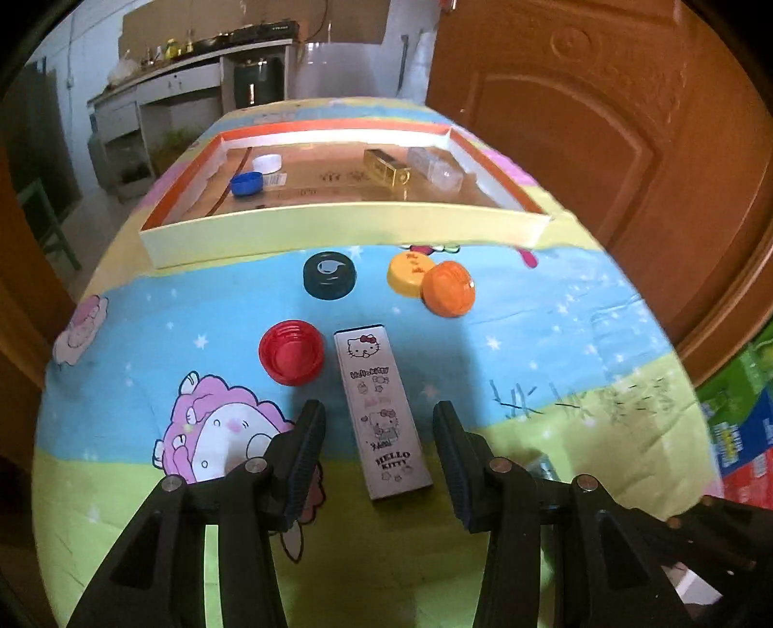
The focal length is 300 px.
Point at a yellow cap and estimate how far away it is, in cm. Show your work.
Location: (409, 266)
Edges: (389, 264), (423, 279)
Apparent span = sqrt((423 - 389)^2 + (279 - 264)^2) = 37 px
Real span ≈ 2.2 cm
Distance = focal length * real span / apparent span = 300 * 2.2 / 37 = 17.8 cm
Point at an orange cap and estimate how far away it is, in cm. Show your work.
Location: (447, 286)
Edges: (434, 266), (461, 315)
Apparent span = sqrt((461 - 434)^2 + (315 - 266)^2) = 56 px
Real span ≈ 3.1 cm
Distance = focal length * real span / apparent span = 300 * 3.1 / 56 = 16.6 cm
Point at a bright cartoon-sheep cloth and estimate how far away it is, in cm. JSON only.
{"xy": [559, 363], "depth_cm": 15.5}
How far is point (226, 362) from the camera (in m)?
0.134
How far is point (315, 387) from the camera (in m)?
0.134
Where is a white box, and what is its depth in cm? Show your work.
Location: (382, 419)
Edges: (351, 417), (407, 402)
Apparent span = sqrt((407 - 351)^2 + (417 - 402)^2) = 58 px
Real span ≈ 2.4 cm
Distance = focal length * real span / apparent span = 300 * 2.4 / 58 = 12.4 cm
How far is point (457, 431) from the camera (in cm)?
9.6
